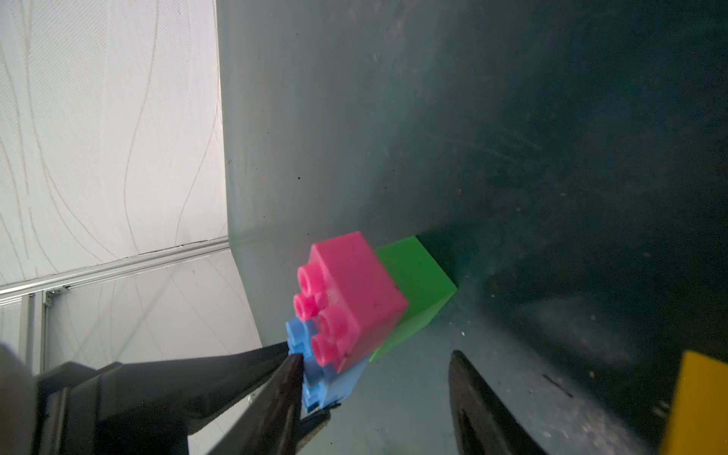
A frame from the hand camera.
The lateral shift required before the jaws line up with the green cube at 418,283 is 2.0 cm right.
Judging by the wrist camera, the tool tip reaches alignment with the green cube at 418,283 by moving up.
The axial distance from the jaws to the green cube at 418,283 is 2.7 cm.
